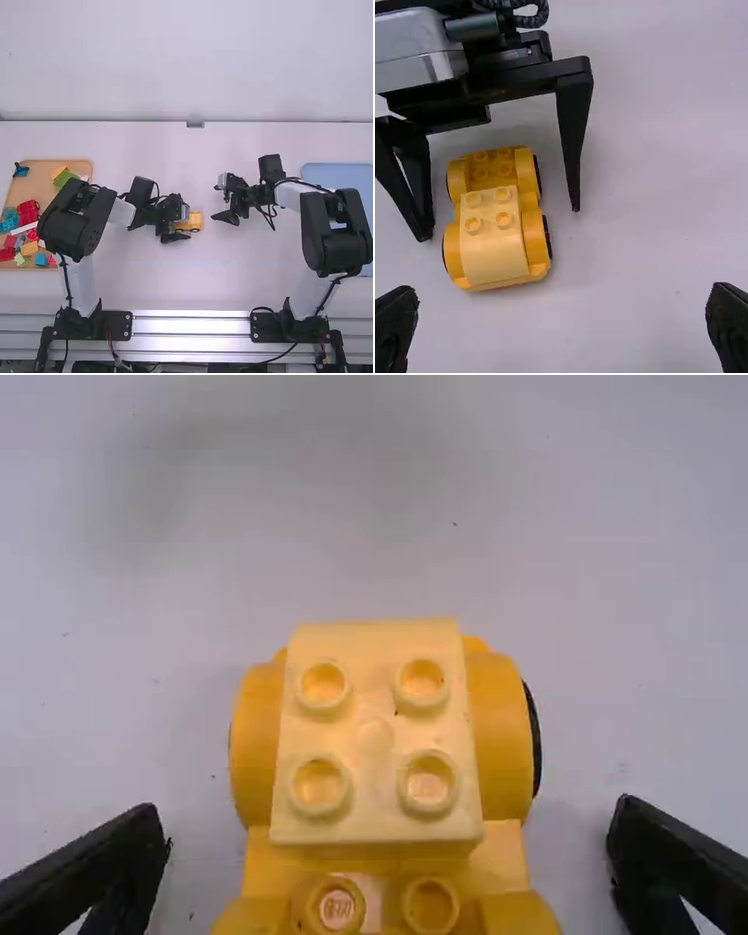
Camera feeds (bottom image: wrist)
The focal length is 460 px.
The sideways correction needed to align the end effector with the pale yellow studded block at (375, 738) is two millimetres left.
In the tool frame, the up-or-down offset from the tool line to the pale yellow studded block at (375, 738) is twenty-eight millimetres up.
From the look of it, the pale yellow studded block at (375, 738) is seventy-five millimetres from the camera.
